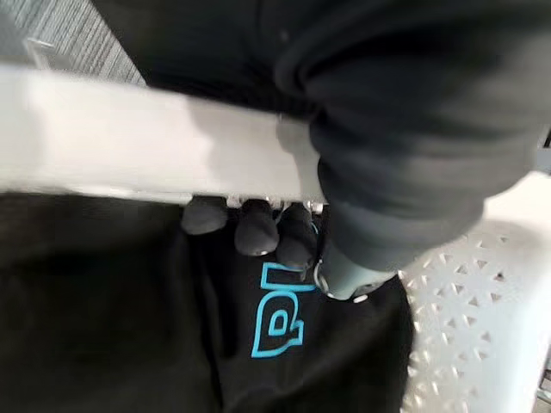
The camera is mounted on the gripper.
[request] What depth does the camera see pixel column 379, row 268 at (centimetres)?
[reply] 7.6 centimetres
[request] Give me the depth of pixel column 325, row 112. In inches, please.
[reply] 2.4 inches
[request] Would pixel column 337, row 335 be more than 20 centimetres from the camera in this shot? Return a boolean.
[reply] False
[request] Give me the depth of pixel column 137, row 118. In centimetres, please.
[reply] 6.3 centimetres
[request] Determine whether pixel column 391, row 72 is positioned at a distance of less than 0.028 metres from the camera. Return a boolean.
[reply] False
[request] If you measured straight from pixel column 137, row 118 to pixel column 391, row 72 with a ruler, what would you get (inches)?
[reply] 2.2 inches
